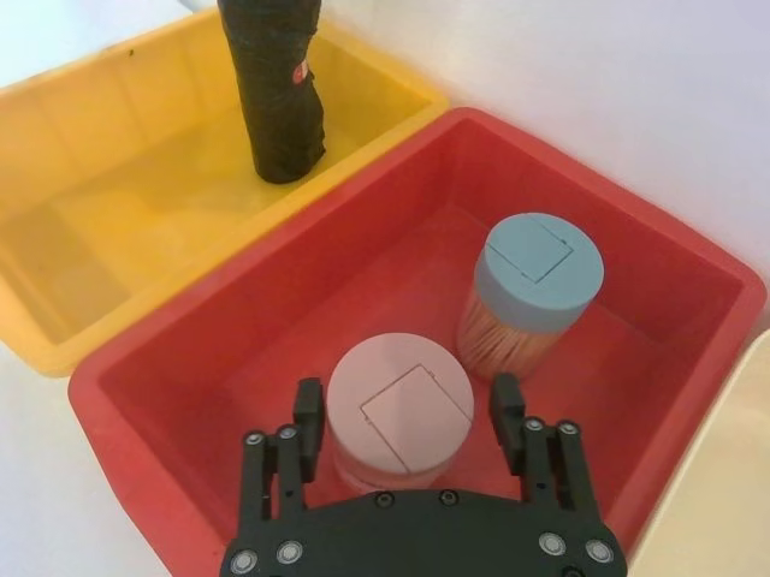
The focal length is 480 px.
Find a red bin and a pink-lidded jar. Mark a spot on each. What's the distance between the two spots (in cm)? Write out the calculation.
Red bin: pixel (158, 385), depth ≈ 19.8 cm
Pink-lidded jar: pixel (397, 403), depth ≈ 15.6 cm
Gap across the image ≈ 9.9 cm
Depth gap = 19.8 - 15.6 = 4.2 cm
Distance = sqrt(gap across the image^2 + depth gap^2) = sqrt(9.9^2 + 4.2^2) = 10.8 cm
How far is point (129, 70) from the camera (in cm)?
28.7
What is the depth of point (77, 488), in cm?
21.5
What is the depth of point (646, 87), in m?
0.213
